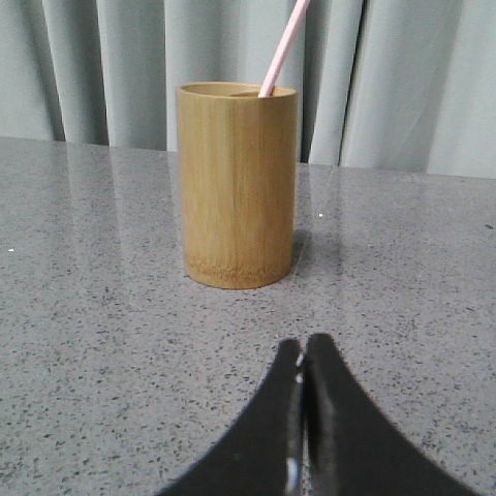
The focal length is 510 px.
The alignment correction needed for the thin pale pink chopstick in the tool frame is 1.9 cm left and 6.9 cm up.
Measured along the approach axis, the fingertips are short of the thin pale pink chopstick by 28.5 cm.
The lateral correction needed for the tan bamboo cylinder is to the left.
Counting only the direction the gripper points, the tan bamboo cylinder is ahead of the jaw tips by 21.0 cm.
